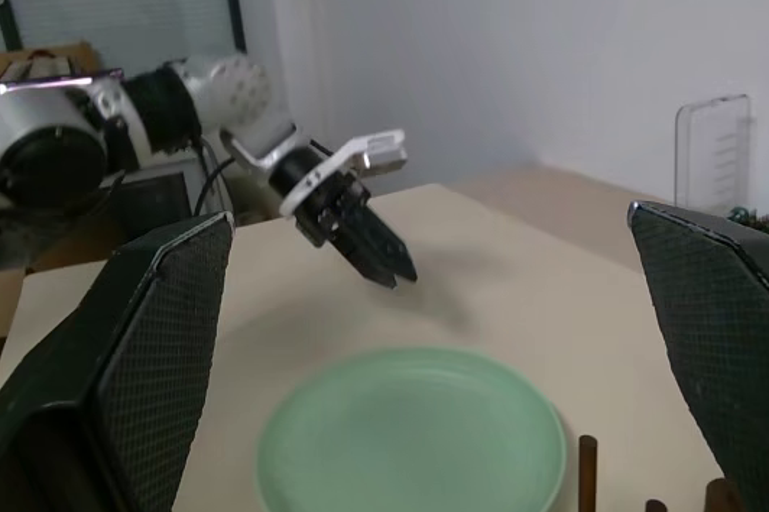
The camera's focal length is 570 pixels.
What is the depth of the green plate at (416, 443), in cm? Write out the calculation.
Real size ~ 19.1 cm
Edges: (259, 443), (565, 443)
Size in pixels = 565 - 259 = 306 px
Distance from the camera = focal length * real size / size in pixels = 570 * 19.1 / 306 = 35.6 cm
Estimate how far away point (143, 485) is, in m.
0.065
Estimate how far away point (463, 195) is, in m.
0.836
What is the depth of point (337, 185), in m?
0.460
